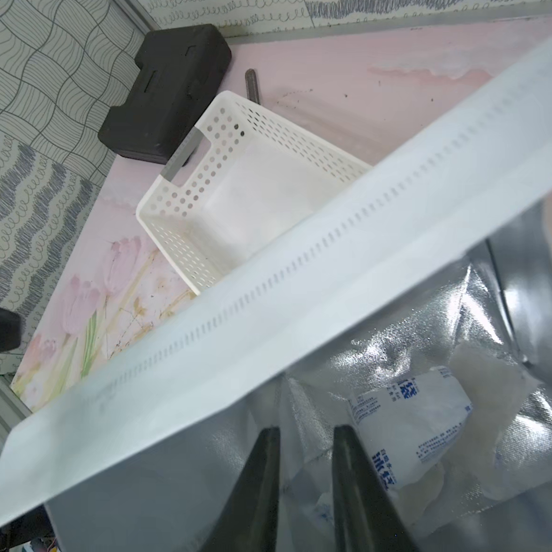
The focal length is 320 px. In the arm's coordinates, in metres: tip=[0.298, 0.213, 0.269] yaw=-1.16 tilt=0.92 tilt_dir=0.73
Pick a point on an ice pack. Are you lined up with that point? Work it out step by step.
Ice pack: at (409, 427)
Where the gripper would land if it went straight down: (393, 417)
Gap right in the image ≈ 0.012 m
Gap up in the image ≈ -0.007 m
Image right, in the arm's axes = (cos(yaw), sin(yaw)) = (cos(-1.16), sin(-1.16)) = (0.399, -0.917)
Image up, in the arm's axes = (-sin(yaw), cos(yaw)) = (0.917, 0.399)
Move = gap right × image right + gap up × image up = 0.012 × (0.399, -0.917) + (-0.007) × (0.917, 0.399) = (-0.002, -0.014) m
Target = tip + move = (0.298, 0.213) + (-0.002, -0.014) = (0.296, 0.199) m
Length of the move = √((-0.002)² + (-0.014)²) = 0.014 m
Lined up (within 0.02 m)? 0.014 < 0.02, so yes
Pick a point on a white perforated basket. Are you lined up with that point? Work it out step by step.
White perforated basket: at (246, 198)
Where the gripper would land if it went straight down: (393, 417)
Gap right in the image ≈ -0.196 m
Gap up in the image ≈ 0.277 m
Image right, in the arm's axes = (cos(yaw), sin(yaw)) = (cos(-1.16), sin(-1.16)) = (0.399, -0.917)
Image up, in the arm's axes = (-sin(yaw), cos(yaw)) = (0.917, 0.399)
Move = gap right × image right + gap up × image up = -0.196 × (0.399, -0.917) + 0.277 × (0.917, 0.399) = (0.176, 0.290) m
Target = tip + move = (0.298, 0.213) + (0.176, 0.290) = (0.474, 0.503) m
Length of the move = √(0.176² + 0.290²) = 0.339 m
Lined up (within 0.02 m)? 0.339 ≥ 0.02, so no
